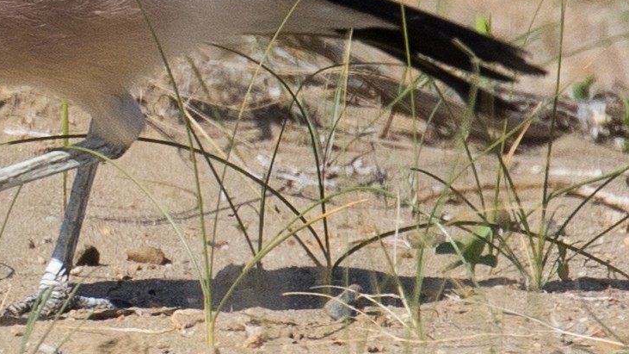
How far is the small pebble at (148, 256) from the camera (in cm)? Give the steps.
Opposite edges: (126, 258), (170, 260)
Actual span ≈ 12.8 cm
Span in pixels = √((170 − 126)² + (260 − 258)²) = 44 px
Focal length ≈ 2890 px
Depth = focal length × actual span / span in pixels = 2890 × 12.8 / 44 = 840.7 cm
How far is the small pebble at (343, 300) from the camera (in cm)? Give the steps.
Opposite edges: (327, 314), (361, 288)
Actual span ≈ 10.7 cm
Span in pixels = √((361 − 327)² + (314 − 288)²) = 43 px
Depth = focal length × actual span / span in pixels = 2890 × 10.7 / 43 = 719.1 cm
